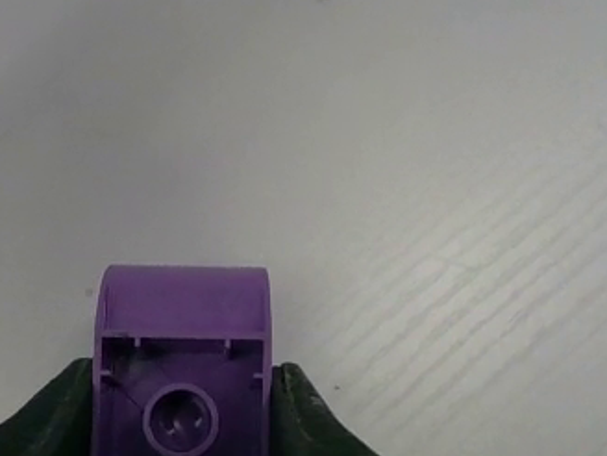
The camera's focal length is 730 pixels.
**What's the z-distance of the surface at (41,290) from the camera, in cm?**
approximately 16.2cm

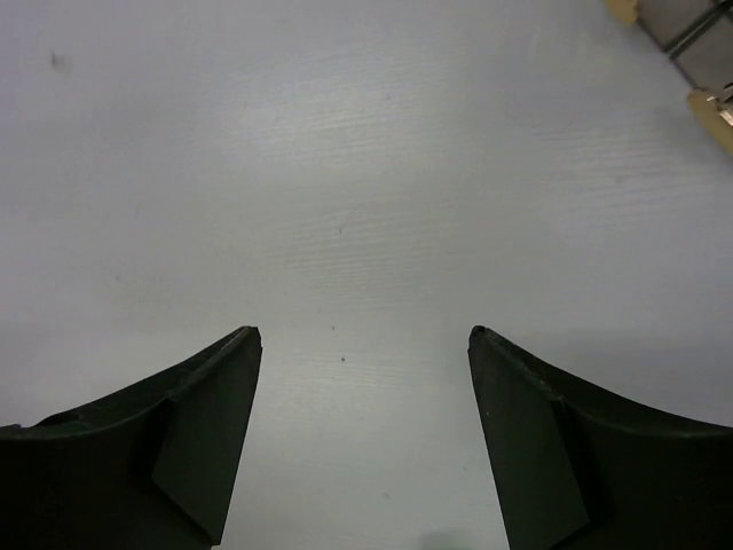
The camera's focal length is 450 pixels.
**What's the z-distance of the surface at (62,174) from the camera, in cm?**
approximately 37.4cm

